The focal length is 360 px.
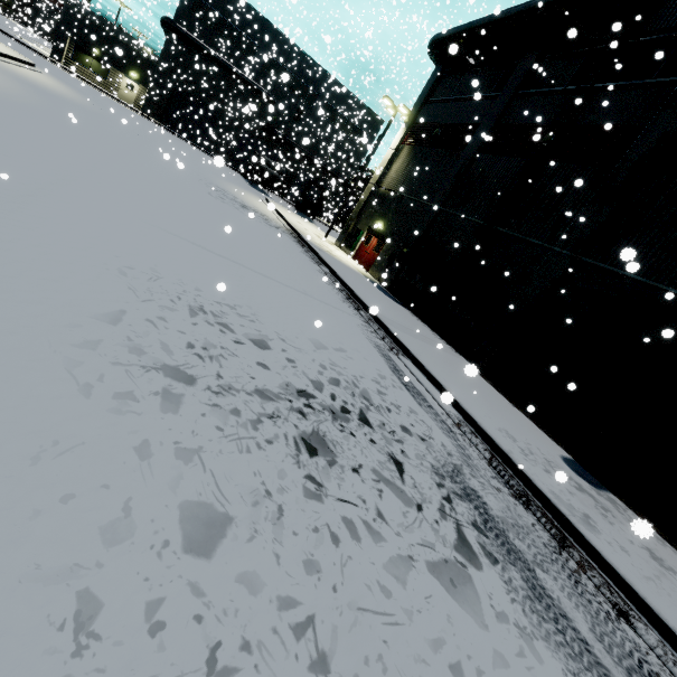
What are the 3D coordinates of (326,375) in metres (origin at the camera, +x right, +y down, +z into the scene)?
(-0.21, 0.62, 6.08)

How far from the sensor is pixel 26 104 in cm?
1172

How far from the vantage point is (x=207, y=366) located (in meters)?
4.39

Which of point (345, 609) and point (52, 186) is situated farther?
point (52, 186)

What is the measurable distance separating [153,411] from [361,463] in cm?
242

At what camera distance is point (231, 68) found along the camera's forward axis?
126 ft

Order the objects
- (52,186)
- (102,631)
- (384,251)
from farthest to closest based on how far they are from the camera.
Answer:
(384,251) → (52,186) → (102,631)

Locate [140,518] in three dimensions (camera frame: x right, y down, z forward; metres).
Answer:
(-1.33, 1.21, 2.43)

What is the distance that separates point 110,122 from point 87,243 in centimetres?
1902

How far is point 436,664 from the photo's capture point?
2687mm

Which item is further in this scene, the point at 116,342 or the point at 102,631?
the point at 116,342

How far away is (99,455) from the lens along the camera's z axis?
2653 mm

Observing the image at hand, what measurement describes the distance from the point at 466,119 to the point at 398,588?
21942 millimetres

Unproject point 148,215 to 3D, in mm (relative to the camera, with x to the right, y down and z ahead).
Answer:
(-4518, -2930, 8506)

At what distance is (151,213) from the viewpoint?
347 inches

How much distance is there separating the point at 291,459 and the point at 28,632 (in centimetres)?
228

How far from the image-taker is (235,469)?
3.25m

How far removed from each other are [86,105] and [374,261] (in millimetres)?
18346

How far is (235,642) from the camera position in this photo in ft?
6.95

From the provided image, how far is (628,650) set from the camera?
410cm

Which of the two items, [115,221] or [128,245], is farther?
[115,221]

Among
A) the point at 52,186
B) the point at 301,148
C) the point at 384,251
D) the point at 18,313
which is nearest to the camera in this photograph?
the point at 18,313

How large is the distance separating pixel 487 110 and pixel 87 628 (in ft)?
73.1
